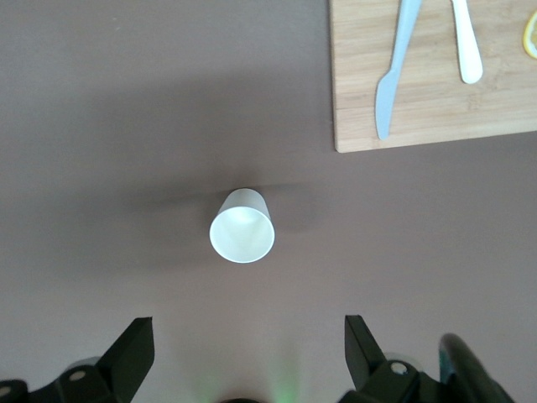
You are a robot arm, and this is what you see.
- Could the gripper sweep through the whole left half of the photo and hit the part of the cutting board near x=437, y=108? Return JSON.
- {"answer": "no"}
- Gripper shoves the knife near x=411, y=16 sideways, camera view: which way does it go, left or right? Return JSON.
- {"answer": "right"}
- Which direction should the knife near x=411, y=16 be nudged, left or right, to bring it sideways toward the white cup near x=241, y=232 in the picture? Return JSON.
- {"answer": "left"}
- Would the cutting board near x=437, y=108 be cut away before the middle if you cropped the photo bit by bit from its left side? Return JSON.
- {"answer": "no"}
